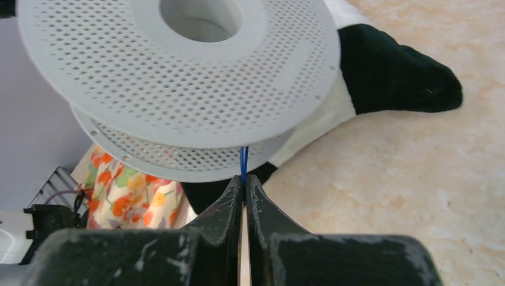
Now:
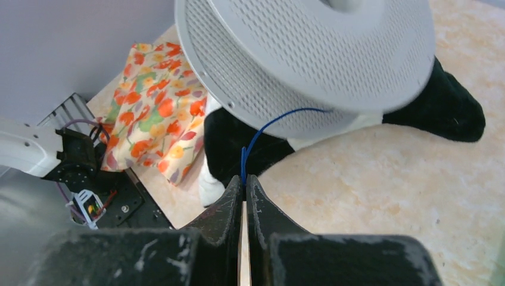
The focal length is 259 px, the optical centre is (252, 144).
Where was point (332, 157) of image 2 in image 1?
[318, 163]
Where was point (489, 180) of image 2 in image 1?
[490, 144]
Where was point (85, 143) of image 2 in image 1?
[60, 214]
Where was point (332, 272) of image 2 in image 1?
on the gripper
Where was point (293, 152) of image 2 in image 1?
[276, 169]
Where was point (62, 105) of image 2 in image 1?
[48, 181]
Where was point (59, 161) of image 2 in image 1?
[31, 240]
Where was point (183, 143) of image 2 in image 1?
[163, 189]
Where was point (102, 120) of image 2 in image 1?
[82, 186]
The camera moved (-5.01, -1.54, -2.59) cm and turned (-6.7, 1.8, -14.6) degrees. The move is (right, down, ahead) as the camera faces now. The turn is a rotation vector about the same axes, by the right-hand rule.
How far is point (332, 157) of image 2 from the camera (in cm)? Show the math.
Same point in image 1: (318, 163)
Lens distortion: small
With the camera's turn undone = (318, 163) rotated by (6.7, -1.8, 14.6) degrees = (306, 148)
Disparity in x = 306 − 332 = -26 px
Pixels from centre = 306 − 252 = 54 px
Depth = (focal length × move right − pixels from centre × move ahead) ÷ disparity = (259 × (-5.01) − 54 × (-2.59)) ÷ (-26) = (-1297.59 − (-139.86)) ÷ (-26) = -1157.73 ÷ (-26) = 44.5 cm
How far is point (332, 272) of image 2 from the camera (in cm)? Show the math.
Same point in image 1: it moves with the camera, so can't triangulate
Depth by eye ≈ 3.0 cm
